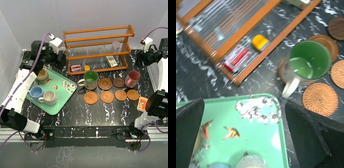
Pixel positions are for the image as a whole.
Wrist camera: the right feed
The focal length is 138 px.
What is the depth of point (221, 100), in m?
0.434
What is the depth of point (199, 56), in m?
0.476
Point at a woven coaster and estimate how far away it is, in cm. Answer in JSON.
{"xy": [320, 99], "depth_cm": 42.1}
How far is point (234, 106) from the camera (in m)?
0.432
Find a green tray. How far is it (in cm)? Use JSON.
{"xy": [258, 140], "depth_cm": 40.9}
